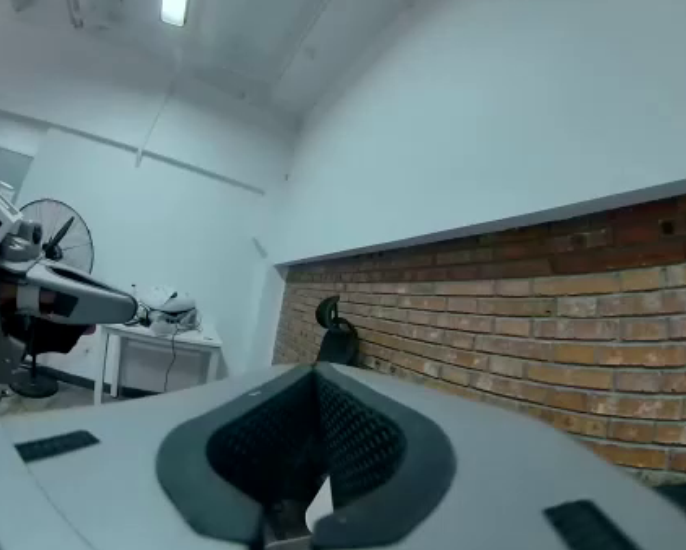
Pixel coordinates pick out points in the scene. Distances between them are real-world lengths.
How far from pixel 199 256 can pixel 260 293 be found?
2.196ft

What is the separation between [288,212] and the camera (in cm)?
217.7

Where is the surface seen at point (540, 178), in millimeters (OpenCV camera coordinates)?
(537, -240, 546)

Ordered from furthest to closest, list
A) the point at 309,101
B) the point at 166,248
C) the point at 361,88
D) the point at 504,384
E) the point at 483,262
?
the point at 309,101 → the point at 166,248 → the point at 361,88 → the point at 483,262 → the point at 504,384

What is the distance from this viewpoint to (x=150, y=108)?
164.9 centimetres

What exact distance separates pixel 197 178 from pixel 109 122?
107.0 centimetres

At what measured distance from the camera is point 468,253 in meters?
0.865

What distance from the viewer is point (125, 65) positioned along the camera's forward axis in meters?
1.431

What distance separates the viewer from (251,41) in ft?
5.112

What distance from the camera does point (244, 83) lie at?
6.782ft

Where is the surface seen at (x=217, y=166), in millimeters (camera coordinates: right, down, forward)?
(-1220, -1039, 2063)

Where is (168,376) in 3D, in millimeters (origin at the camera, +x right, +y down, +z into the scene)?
(-1501, 943, 1820)

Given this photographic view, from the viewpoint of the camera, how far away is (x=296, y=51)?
5.481 feet

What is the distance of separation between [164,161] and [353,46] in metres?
2.009

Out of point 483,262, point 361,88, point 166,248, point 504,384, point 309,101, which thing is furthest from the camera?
point 309,101

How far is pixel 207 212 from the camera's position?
79.61 inches

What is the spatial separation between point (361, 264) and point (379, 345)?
1.526ft

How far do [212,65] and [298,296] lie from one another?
2534 mm

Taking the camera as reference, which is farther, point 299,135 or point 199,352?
point 299,135

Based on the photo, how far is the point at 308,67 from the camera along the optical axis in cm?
185.2

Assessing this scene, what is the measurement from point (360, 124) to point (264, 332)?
1907 mm

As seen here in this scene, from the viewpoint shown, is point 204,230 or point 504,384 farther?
point 204,230

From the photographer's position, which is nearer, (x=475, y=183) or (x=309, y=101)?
(x=475, y=183)
